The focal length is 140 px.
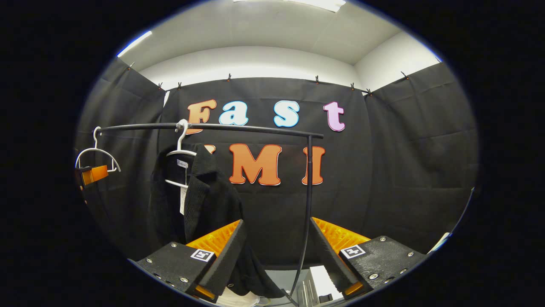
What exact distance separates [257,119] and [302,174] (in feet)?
2.03

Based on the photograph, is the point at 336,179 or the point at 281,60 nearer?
the point at 336,179

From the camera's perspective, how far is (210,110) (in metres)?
1.09

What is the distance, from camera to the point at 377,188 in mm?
1013

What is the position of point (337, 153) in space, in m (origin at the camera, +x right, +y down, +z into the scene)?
(0.537, -0.034, 1.078)

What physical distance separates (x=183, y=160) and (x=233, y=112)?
0.89 m

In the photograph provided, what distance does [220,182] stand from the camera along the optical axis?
0.25 meters

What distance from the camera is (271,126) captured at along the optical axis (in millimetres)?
1075

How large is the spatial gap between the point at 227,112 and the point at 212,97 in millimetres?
304

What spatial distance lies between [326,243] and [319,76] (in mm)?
1838

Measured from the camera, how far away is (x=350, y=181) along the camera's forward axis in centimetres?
104.3

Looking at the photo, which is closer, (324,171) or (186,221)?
(186,221)

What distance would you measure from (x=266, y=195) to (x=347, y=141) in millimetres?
891

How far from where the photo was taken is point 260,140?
3.438ft

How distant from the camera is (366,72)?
4.788 ft

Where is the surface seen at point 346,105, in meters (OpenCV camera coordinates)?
(0.772, -0.624, 1.201)

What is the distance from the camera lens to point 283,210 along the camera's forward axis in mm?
979

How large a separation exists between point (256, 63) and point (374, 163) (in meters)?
1.86

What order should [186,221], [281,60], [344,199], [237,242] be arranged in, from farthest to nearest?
[281,60] > [344,199] > [186,221] > [237,242]

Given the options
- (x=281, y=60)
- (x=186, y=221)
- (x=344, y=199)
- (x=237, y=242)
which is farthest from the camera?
(x=281, y=60)

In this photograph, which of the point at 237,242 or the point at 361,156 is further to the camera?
the point at 361,156

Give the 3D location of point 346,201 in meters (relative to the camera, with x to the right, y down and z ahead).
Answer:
(0.637, 0.450, 1.012)

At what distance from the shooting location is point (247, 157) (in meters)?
1.01
